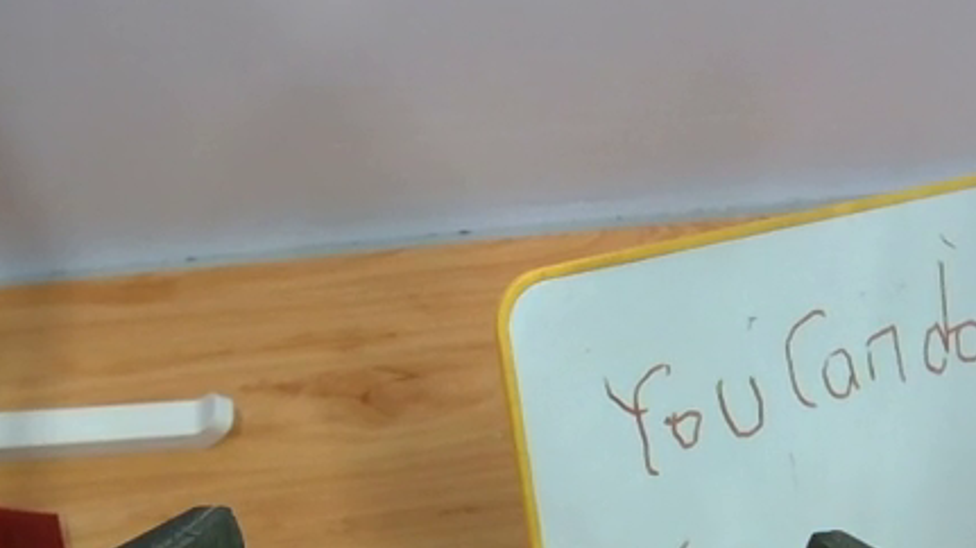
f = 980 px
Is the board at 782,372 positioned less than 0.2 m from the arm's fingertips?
Nope.

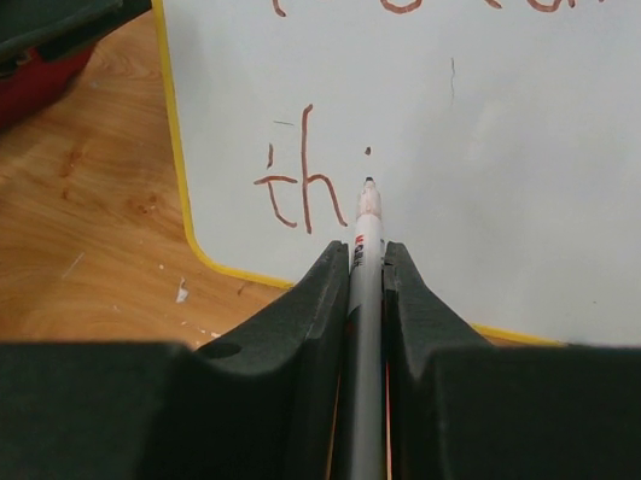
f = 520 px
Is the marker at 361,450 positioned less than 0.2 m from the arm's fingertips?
Yep.

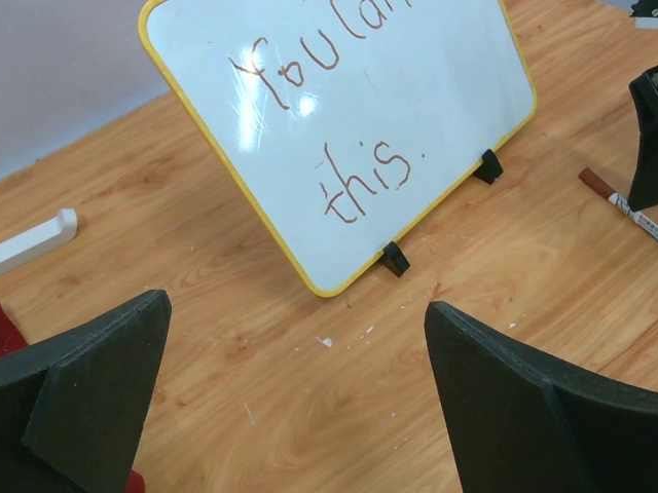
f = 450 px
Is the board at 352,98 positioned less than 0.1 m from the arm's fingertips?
Nope.

